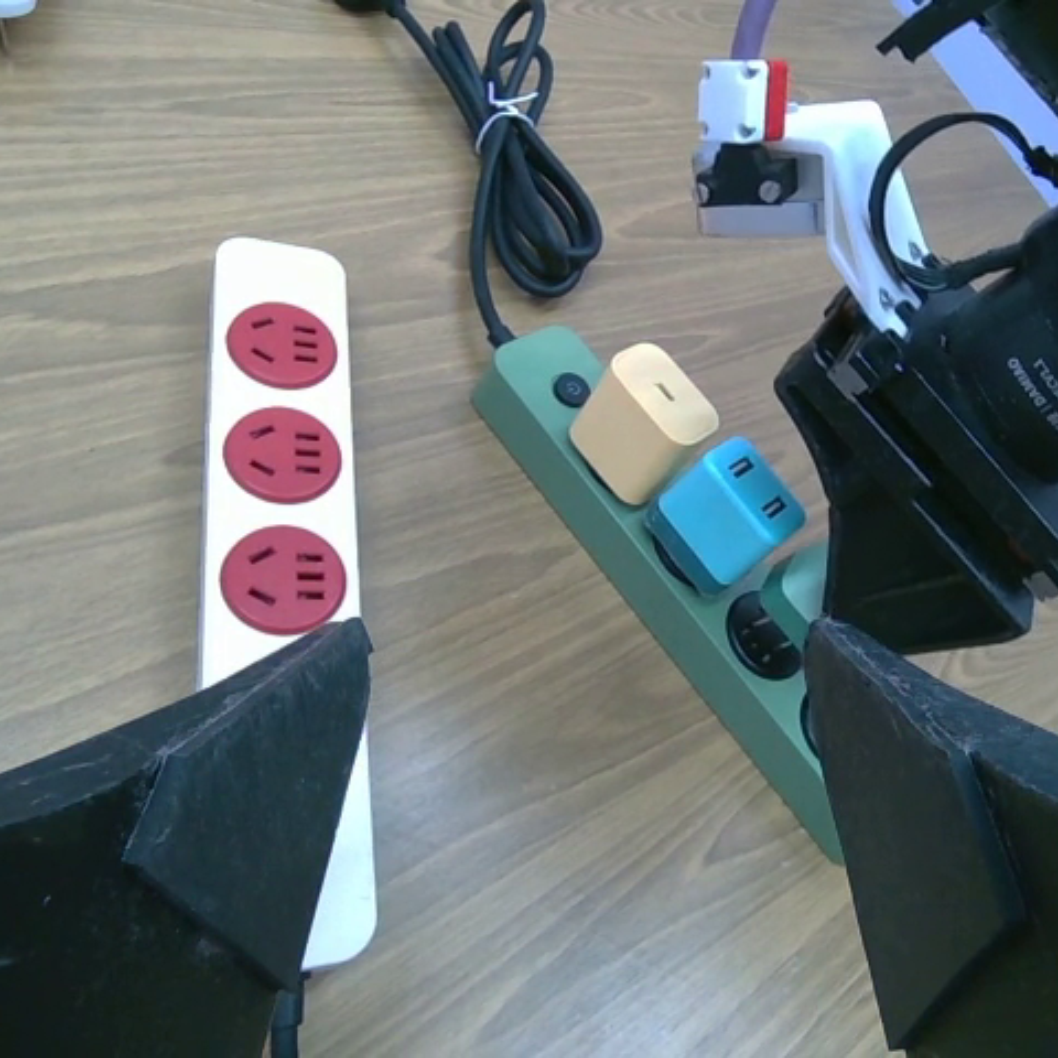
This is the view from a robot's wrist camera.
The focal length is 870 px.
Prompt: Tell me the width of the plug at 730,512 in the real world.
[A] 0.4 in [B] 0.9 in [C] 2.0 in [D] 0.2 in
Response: C

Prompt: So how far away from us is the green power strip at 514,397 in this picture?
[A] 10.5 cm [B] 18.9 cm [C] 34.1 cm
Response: C

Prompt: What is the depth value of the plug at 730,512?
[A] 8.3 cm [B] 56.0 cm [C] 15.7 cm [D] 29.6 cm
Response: D

